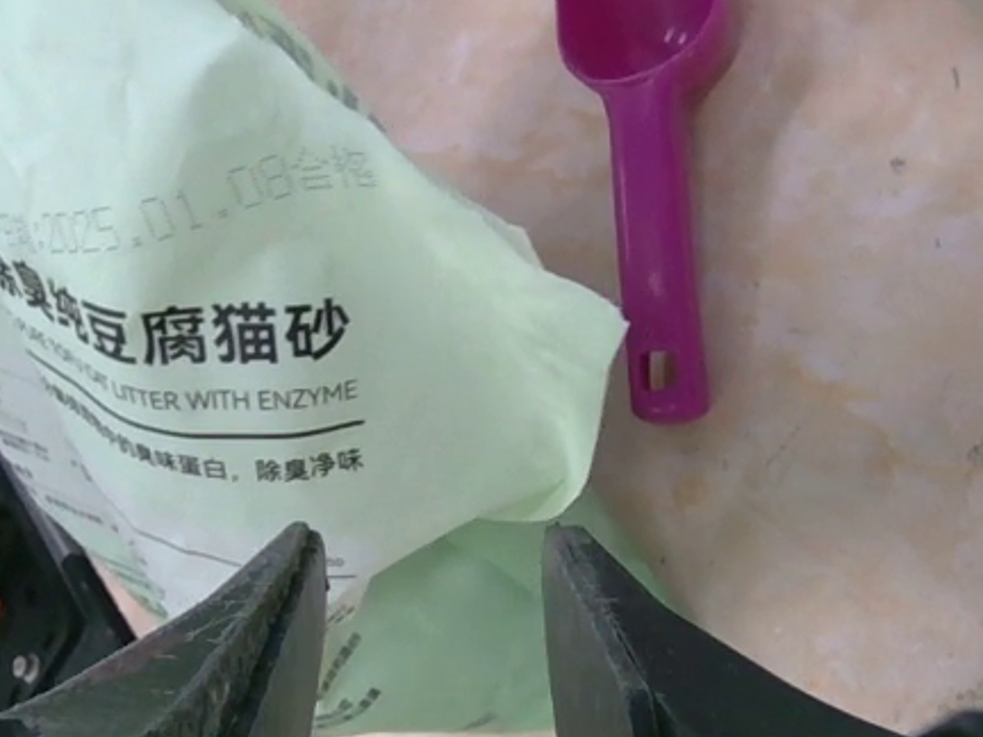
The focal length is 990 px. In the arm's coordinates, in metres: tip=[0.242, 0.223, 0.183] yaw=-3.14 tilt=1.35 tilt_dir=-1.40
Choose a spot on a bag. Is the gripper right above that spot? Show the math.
Bag: at (253, 337)
Spot straight below the gripper: (807, 685)
Offset right in the image ~ -0.035 m
Offset up in the image ~ 0.042 m
Image right, in the arm's axes = (cos(yaw), sin(yaw)) = (cos(-3.14), sin(-3.14)) = (-1.000, -0.002)
Image up, in the arm's axes = (-sin(yaw), cos(yaw)) = (0.002, -1.000)
Move = offset right * image right + offset up * image up = -0.035 * (-1.000, -0.002) + 0.042 * (0.002, -1.000) = (0.035, -0.042) m
New position = tip + move = (0.242, 0.223) + (0.035, -0.042) = (0.277, 0.181) m
Length of the move = sqrt(0.035**2 + (-0.042)**2) = 0.055 m
Lined up (within 0.02 m)? 0.055 >= 0.02, so no
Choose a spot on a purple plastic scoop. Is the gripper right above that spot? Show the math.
Purple plastic scoop: at (642, 3)
Spot straight below the gripper: (807, 685)
Offset right in the image ~ -0.014 m
Offset up in the image ~ 0.237 m
Image right, in the arm's axes = (cos(yaw), sin(yaw)) = (cos(-3.14), sin(-3.14)) = (-1.000, -0.002)
Image up, in the arm's axes = (-sin(yaw), cos(yaw)) = (0.002, -1.000)
Move = offset right * image right + offset up * image up = -0.014 * (-1.000, -0.002) + 0.237 * (0.002, -1.000) = (0.014, -0.237) m
New position = tip + move = (0.242, 0.223) + (0.014, -0.237) = (0.256, -0.014) m
Length of the move = sqrt(0.014**2 + (-0.237)**2) = 0.237 m
Lined up (within 0.02 m)? 0.237 >= 0.02, so no
